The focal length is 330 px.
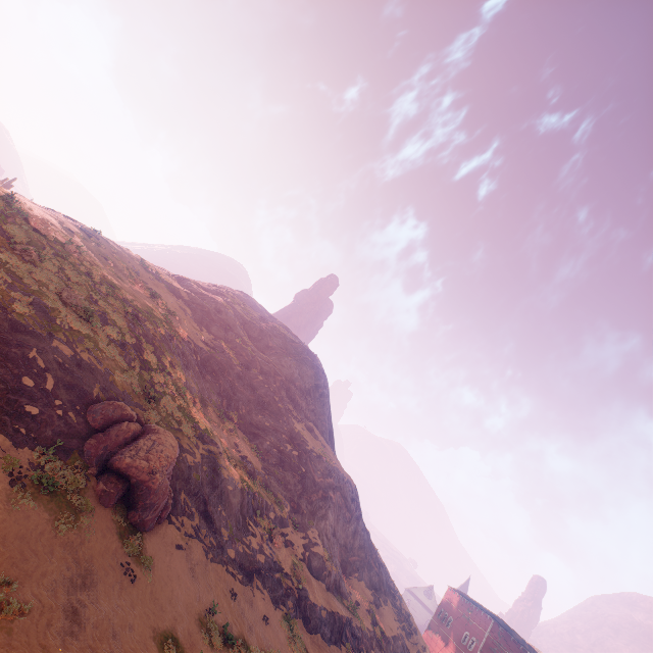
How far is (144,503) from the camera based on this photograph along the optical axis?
13469 millimetres

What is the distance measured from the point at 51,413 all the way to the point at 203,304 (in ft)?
97.9

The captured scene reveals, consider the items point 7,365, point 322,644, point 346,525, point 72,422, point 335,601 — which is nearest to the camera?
point 7,365

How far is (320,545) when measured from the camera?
2764 cm

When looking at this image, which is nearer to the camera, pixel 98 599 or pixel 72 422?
pixel 98 599

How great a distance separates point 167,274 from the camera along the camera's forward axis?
144 ft

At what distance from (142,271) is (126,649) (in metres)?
31.3

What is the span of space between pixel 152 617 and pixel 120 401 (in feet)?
30.3

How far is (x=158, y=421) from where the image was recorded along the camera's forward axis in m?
18.4

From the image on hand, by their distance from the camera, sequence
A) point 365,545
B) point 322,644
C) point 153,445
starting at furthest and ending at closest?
1. point 365,545
2. point 322,644
3. point 153,445

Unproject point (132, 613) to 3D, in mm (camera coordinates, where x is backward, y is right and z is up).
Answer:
(-10297, -6130, -9058)

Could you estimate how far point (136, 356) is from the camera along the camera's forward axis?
20312mm

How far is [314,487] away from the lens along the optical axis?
3228 centimetres

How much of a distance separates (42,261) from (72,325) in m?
4.83

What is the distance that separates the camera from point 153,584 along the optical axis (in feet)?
39.6

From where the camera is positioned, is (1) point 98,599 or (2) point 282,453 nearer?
(1) point 98,599

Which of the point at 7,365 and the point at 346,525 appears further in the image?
the point at 346,525

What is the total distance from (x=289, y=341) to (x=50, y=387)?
45.0m

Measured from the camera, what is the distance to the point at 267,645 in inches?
612

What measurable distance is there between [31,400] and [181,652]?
401 inches

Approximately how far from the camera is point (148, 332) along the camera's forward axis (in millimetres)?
23250

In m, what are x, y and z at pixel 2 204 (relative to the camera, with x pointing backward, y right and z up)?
(-17.38, -17.24, 6.49)

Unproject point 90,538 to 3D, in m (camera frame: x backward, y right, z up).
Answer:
(-11.13, -8.05, -7.22)
